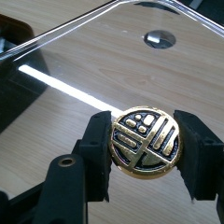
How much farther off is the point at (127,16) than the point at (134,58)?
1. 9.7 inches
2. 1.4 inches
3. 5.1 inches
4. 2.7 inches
4.
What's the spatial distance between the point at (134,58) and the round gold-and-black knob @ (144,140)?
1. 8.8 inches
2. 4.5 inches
1.
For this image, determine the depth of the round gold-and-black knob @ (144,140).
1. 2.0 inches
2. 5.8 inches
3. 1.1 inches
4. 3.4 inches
4.
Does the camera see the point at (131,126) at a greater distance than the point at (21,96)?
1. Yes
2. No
2.
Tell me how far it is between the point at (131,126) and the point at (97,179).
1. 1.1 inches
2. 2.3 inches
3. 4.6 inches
1.
